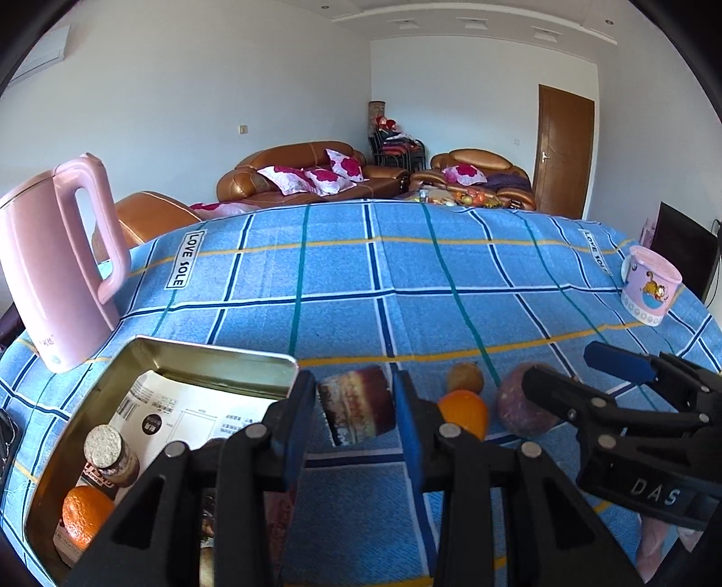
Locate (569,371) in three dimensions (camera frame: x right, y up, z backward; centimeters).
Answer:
(18.6, -5.4, -17.9)

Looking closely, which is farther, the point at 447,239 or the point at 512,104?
the point at 512,104

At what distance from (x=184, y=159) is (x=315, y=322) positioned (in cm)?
236.3

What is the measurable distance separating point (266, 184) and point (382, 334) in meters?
2.219

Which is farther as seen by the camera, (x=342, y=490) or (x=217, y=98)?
(x=217, y=98)

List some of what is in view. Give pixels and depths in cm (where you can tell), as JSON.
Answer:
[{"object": "small jar", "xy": [110, 454]}, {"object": "pink kettle", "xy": [58, 267]}, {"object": "brown fruit", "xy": [464, 376], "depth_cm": 16.6}, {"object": "metal tin", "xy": [203, 357], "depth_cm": 15.6}, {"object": "purple round fruit", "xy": [524, 407], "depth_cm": 12.8}]

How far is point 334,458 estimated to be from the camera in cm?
14.4

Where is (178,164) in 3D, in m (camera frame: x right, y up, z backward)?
(-1.427, 1.179, -1.688)

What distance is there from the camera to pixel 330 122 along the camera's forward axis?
2.979 metres

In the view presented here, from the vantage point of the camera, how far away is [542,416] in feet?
0.401

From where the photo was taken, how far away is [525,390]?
0.391 feet

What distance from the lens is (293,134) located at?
2587 millimetres

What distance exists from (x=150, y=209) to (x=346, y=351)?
1.084 metres

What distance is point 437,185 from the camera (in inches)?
112.27

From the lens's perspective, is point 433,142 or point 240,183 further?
point 433,142

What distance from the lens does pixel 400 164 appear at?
3384 mm

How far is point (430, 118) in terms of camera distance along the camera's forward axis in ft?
10.671

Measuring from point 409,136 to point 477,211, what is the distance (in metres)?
3.913
